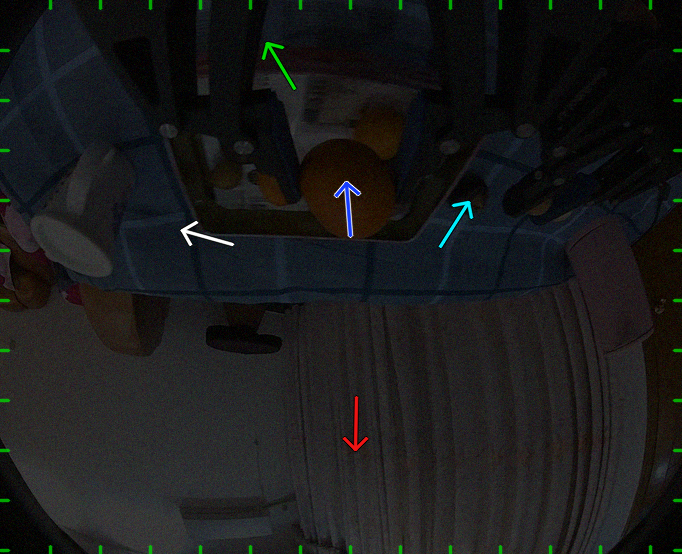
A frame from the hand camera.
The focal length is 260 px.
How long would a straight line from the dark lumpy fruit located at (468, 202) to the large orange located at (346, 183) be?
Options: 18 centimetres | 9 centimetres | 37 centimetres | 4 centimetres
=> 18 centimetres
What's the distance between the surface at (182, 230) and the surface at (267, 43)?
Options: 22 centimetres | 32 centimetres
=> 22 centimetres
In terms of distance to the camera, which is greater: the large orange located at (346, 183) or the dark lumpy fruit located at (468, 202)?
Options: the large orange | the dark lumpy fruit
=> the dark lumpy fruit
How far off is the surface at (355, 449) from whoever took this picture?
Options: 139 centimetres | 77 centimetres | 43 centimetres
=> 139 centimetres
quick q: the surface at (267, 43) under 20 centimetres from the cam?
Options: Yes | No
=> Yes
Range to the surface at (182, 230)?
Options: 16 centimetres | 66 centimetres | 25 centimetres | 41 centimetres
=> 25 centimetres
